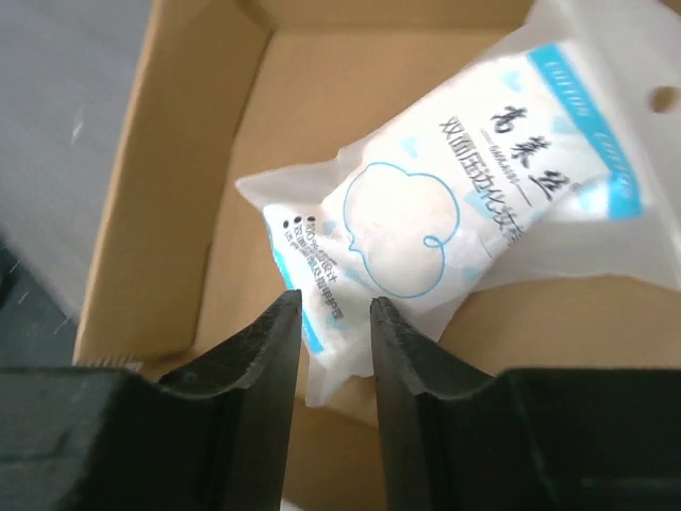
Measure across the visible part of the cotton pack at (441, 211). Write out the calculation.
Actual span ≈ 11.3 cm
Endpoints: (290, 287), (609, 129)
Span in the image = sqrt((609 - 290)^2 + (287 - 129)^2) = 356 px
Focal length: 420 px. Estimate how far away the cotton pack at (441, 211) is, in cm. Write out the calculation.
Distance from the camera = focal length * actual span / span in the image = 420 * 11.3 / 356 = 13.3 cm
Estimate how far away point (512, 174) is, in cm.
12.4
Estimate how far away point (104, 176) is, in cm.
26.9
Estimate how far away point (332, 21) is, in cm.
21.3
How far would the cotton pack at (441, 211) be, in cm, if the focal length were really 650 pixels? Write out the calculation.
Distance from the camera = focal length * actual span / span in the image = 650 * 11.3 / 356 = 20.6 cm
